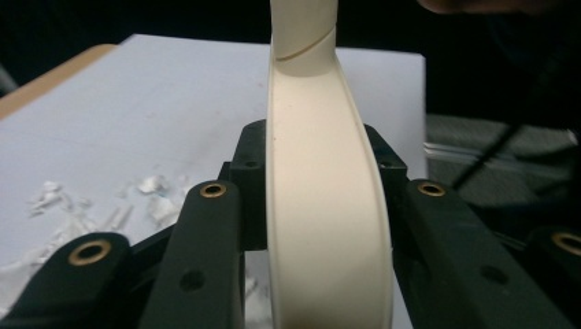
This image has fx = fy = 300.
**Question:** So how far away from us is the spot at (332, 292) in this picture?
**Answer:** 6.5 cm

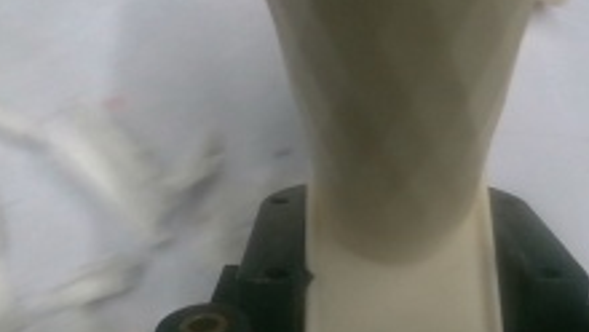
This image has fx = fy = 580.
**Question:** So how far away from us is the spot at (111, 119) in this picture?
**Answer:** 14.9 cm

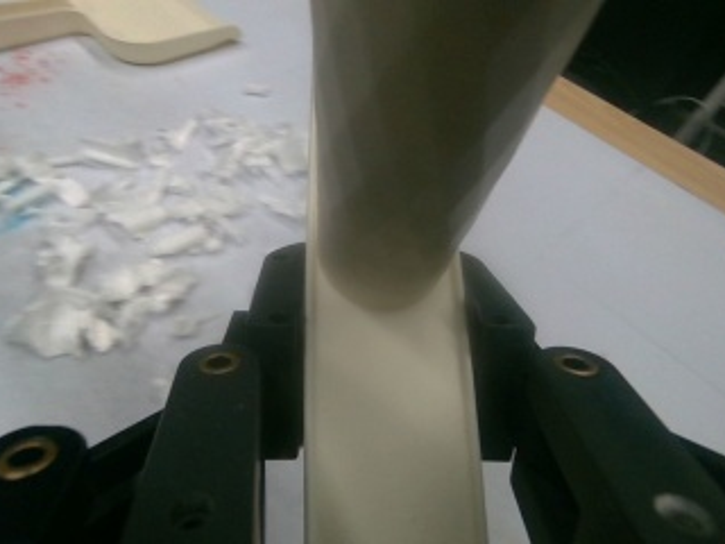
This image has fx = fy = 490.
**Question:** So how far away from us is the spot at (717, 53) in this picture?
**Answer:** 139.3 cm

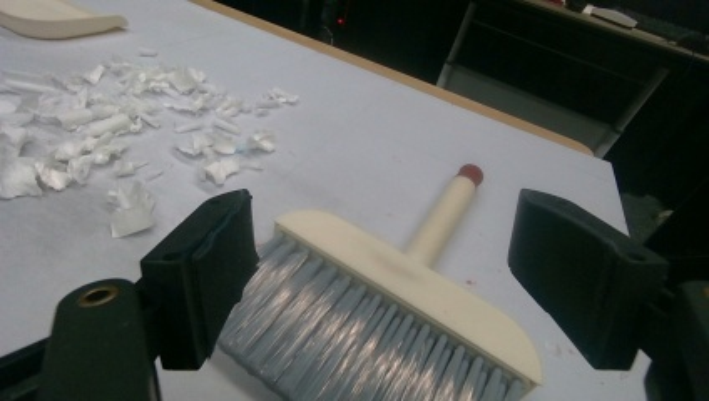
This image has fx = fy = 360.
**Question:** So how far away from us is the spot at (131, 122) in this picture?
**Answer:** 29.2 cm

